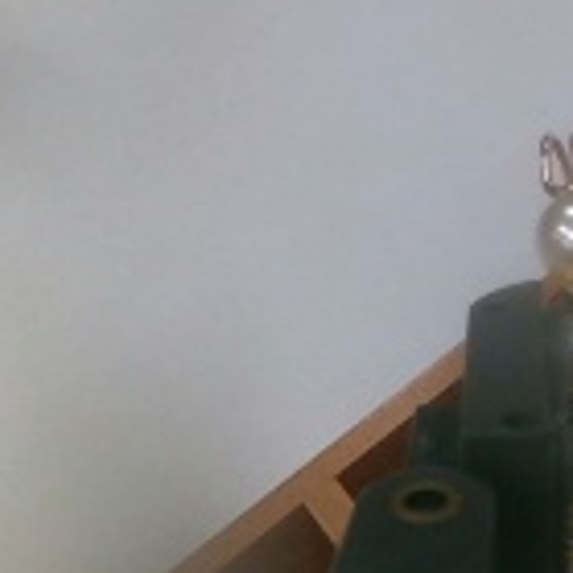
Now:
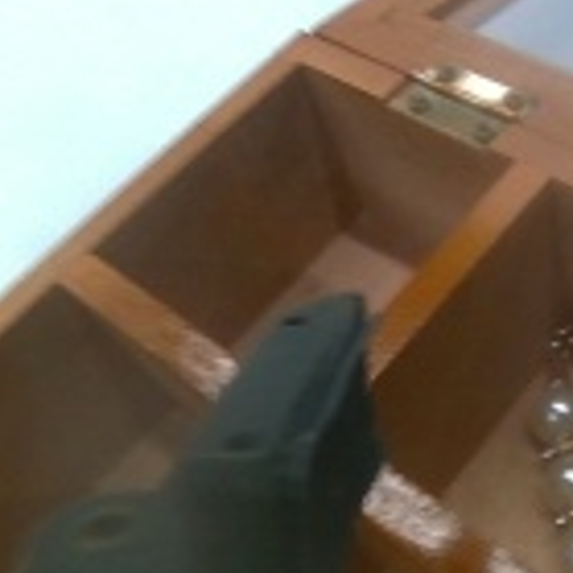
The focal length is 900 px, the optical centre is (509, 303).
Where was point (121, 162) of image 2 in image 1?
[504, 183]
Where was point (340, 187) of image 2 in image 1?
out of view
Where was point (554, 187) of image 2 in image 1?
out of view
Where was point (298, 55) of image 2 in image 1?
out of view
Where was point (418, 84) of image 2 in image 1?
out of view
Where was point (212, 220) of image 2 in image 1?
out of view
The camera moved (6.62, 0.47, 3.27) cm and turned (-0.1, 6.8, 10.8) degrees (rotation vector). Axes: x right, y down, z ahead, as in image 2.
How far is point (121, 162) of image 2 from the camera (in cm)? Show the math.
In image 1: (504, 183)
Lens distortion: small
With the camera's turn undone = (504, 183) rotated by (0.1, -6.8, -10.8) degrees = (374, 193)
Shift in x = 374 - 121 = 253 px
Pixels from centre = 374 - 509 = -135 px
Depth = (focal length · move right - pixels from centre · move ahead) / shift = (900 · 6.62 - (-135) · 3.27) / 253 = (5958 - (-441.45)) / 253 = 6399.45 / 253 = 25.3 cm
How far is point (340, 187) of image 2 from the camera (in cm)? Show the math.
In image 1: out of view, so can't triangulate
Depth ≈ 20.7 cm
